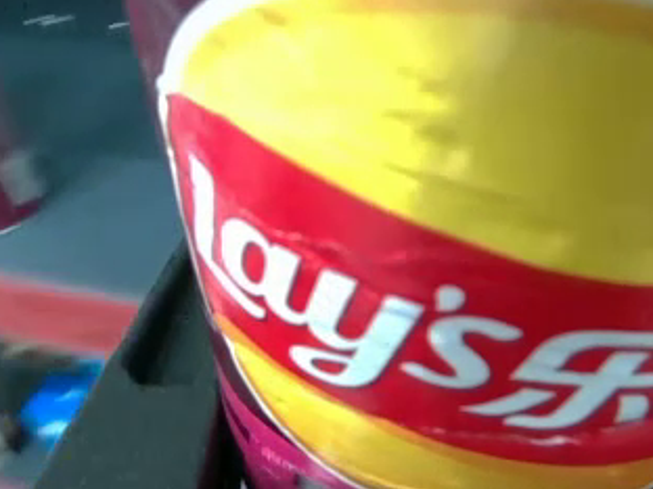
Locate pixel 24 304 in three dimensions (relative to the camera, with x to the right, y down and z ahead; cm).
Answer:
(-19.1, 3.7, 44.8)

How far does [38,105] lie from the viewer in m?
0.608

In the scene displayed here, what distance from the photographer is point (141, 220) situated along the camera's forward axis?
18.81 inches

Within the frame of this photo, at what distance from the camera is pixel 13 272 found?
453 mm

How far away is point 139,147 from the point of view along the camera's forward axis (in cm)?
53.9

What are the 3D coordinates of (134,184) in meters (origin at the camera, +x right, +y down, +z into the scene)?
(-0.139, -0.044, 0.507)

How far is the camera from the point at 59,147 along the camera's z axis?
55.5 cm

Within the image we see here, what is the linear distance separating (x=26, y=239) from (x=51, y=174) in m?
0.072

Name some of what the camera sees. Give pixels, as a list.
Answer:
- held can (541, 222)

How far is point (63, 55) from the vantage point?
2.183 feet

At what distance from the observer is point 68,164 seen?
0.536m

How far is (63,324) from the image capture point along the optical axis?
1.459ft
